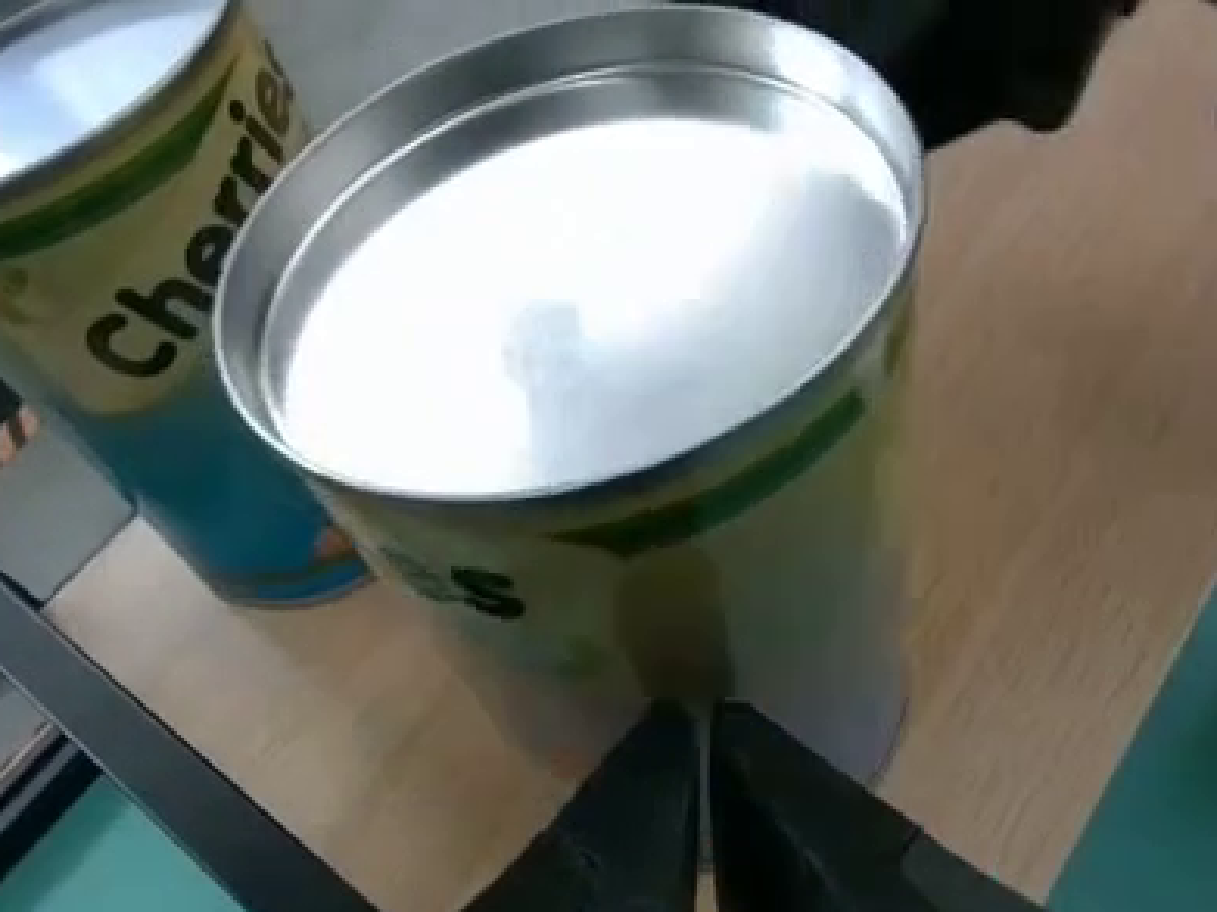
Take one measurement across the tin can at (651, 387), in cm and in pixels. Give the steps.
Real size ≈ 6.6 cm
Edge pixels: (223, 369), (891, 398)
Size in pixels = √((891 - 223)² + (398 - 369)²) = 669 px
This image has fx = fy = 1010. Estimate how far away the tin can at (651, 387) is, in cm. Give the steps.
Distance from the camera = focal length × real size / size in pixels = 1010 × 6.6 / 669 = 10.0 cm
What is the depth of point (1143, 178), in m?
0.216
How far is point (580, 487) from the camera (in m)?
0.083
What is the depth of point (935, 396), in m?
0.196
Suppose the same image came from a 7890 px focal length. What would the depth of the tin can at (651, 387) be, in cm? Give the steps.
Distance from the camera = focal length × real size / size in pixels = 7890 × 6.6 / 669 = 77.8 cm
